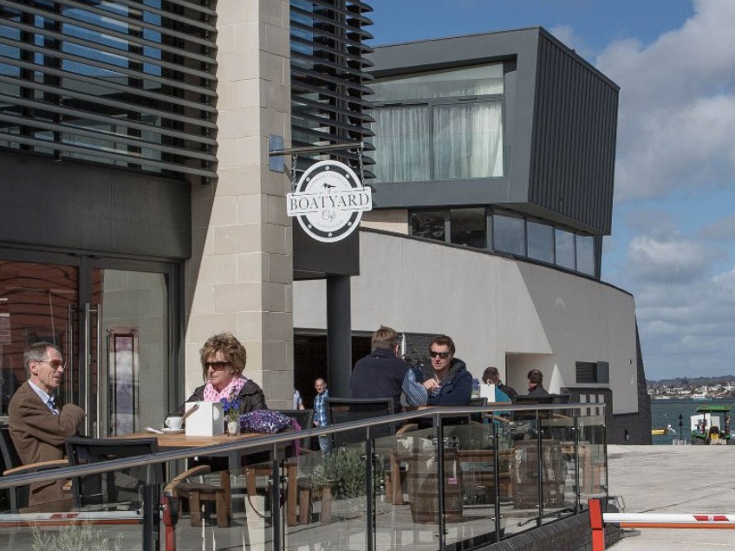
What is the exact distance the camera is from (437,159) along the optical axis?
3031cm

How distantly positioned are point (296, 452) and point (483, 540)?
311 cm

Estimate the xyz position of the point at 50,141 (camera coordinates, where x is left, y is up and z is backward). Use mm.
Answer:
(2373, 1005, -11818)

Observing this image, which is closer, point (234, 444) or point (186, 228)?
point (234, 444)

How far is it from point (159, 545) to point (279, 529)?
1.15 metres

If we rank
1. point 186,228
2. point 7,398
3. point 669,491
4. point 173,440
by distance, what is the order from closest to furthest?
point 173,440
point 7,398
point 186,228
point 669,491

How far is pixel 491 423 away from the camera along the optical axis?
10.1 m

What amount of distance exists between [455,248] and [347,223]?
14680 millimetres

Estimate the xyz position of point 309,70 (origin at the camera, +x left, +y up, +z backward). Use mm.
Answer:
(551, 1971, -15063)

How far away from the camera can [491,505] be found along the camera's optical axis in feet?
33.0

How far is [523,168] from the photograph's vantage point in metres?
29.5

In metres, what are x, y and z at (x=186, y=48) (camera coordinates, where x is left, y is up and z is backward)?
(1.58, 1.99, -13.76)

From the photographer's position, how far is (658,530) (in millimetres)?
14134

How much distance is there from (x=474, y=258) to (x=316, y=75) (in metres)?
14.0

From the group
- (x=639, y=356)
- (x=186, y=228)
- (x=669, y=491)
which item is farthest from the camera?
(x=639, y=356)

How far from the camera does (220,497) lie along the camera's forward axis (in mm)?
6302

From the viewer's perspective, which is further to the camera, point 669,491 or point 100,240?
point 669,491

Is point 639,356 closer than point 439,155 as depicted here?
No

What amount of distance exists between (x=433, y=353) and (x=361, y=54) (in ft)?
16.2

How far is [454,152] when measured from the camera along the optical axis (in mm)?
30332

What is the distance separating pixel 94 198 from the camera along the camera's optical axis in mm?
12421

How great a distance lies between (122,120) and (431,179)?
18.3 m

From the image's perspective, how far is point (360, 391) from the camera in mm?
13112
